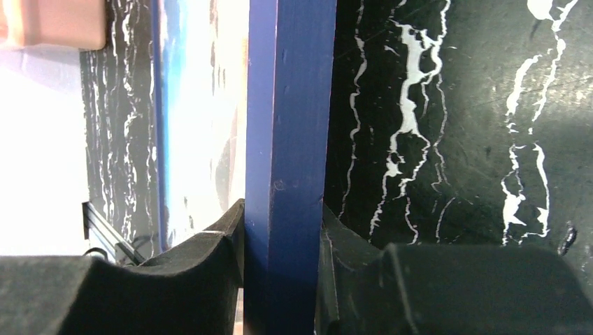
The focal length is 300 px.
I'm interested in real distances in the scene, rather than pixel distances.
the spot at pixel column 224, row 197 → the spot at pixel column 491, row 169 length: 22cm.
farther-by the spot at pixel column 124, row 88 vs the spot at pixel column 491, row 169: 32cm.
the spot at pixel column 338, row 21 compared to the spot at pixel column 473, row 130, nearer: The spot at pixel column 473, row 130.
